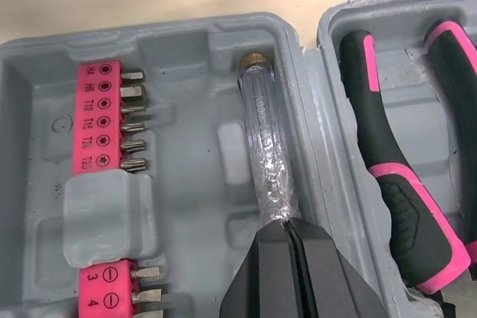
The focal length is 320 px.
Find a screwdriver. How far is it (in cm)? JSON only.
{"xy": [429, 253], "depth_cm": 10.0}
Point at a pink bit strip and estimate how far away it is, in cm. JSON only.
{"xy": [460, 260], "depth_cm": 9.8}
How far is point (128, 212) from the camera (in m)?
0.107
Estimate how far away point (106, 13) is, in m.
0.153
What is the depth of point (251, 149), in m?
0.117
